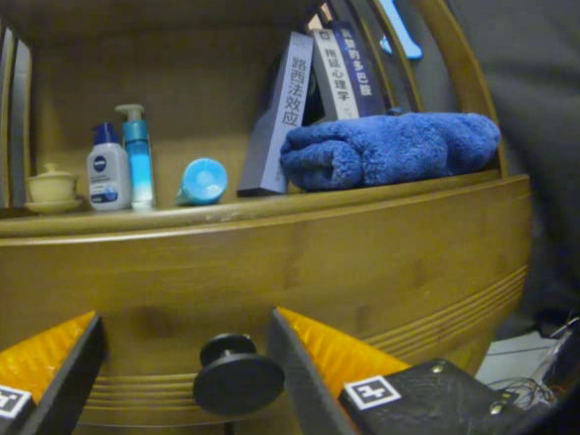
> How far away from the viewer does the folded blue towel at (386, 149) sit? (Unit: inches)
Roughly 8.7 in from the viewpoint.
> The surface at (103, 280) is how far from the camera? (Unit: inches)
5.4 in, roughly.
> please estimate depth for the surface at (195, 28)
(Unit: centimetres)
Roughly 48.5 cm from the viewpoint.
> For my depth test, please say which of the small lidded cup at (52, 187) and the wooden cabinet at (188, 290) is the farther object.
The farther one is the small lidded cup.
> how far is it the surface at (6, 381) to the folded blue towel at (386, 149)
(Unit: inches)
Estimated: 9.9 in.
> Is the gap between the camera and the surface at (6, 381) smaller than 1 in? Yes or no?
no
